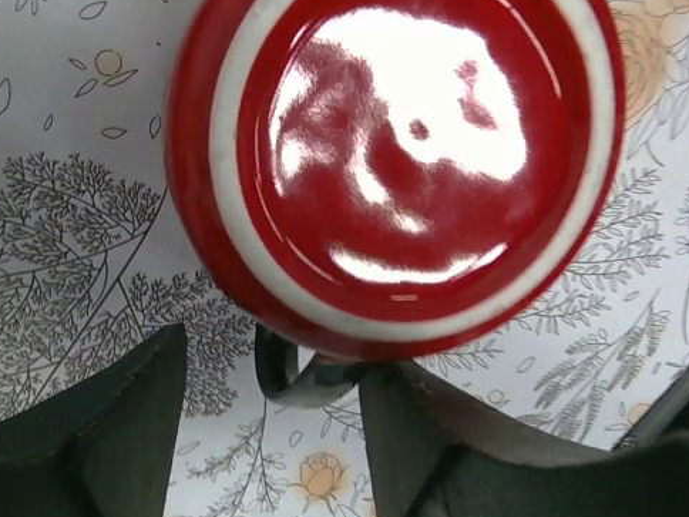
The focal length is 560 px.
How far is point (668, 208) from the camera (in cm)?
19.9
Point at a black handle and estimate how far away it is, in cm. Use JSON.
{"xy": [321, 382], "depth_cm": 13.7}
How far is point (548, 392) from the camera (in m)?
0.21
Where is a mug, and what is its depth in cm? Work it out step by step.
Pixel: (396, 104)
Endpoints: (180, 214), (612, 26)
Span in the image = √((612 − 180)² + (214 − 26)²) = 471 px
Real span ≈ 7.8 cm
Distance from the camera = focal length × real span ÷ span in the image = 560 × 7.8 ÷ 471 = 9.3 cm
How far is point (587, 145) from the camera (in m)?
0.09
